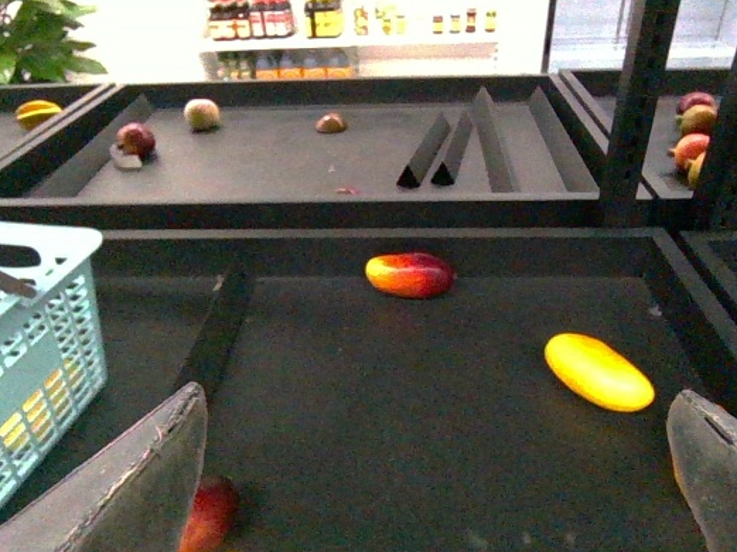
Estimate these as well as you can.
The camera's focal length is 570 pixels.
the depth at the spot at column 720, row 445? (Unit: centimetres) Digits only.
8.2
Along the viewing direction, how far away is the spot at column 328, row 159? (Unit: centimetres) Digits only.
125.5
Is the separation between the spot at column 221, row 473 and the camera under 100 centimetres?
yes
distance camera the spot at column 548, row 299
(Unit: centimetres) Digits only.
79.2
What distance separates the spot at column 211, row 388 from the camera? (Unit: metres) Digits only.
0.663
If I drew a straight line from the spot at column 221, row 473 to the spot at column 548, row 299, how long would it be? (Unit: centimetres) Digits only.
49.0
